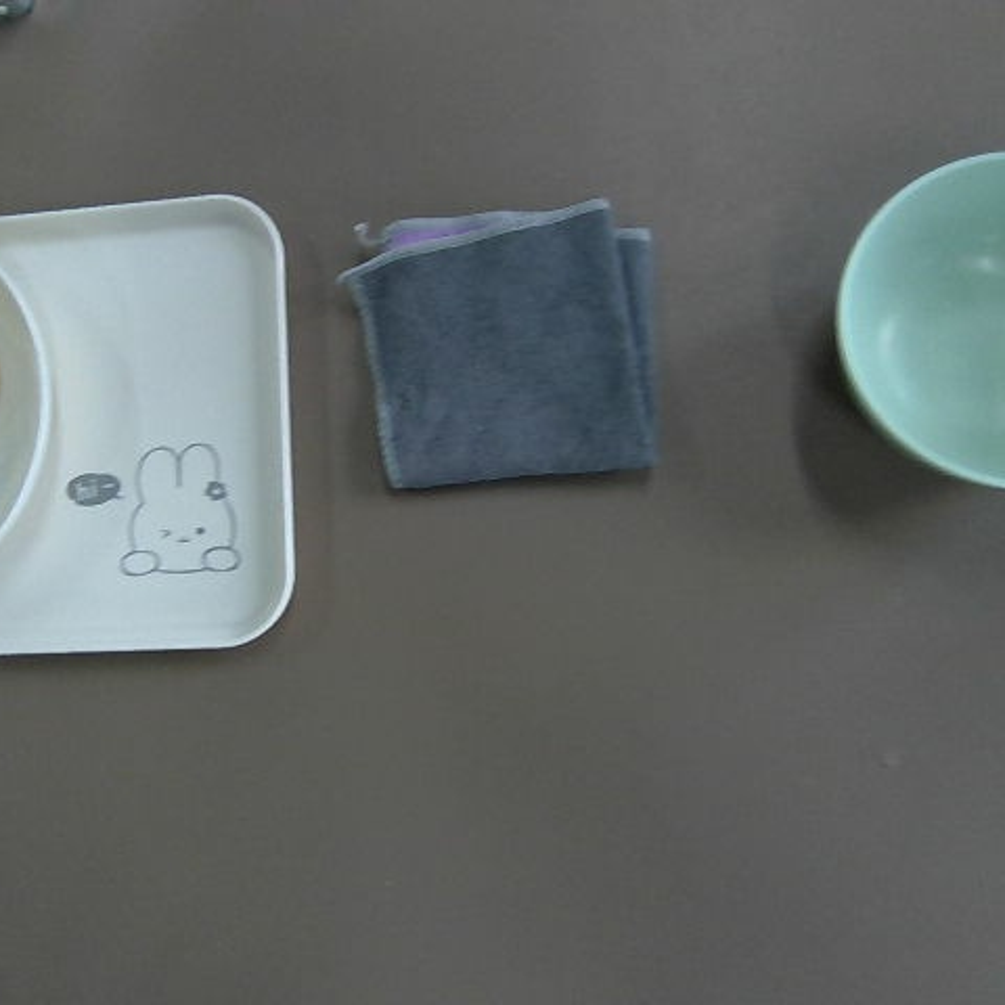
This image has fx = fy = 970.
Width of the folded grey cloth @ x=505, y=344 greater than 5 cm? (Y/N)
Y.
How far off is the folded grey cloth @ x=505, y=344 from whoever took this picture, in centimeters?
Approx. 44.4 cm.
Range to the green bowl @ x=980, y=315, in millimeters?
Approx. 412 mm.
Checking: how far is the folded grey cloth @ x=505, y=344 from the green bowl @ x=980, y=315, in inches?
Approx. 8.0 in.
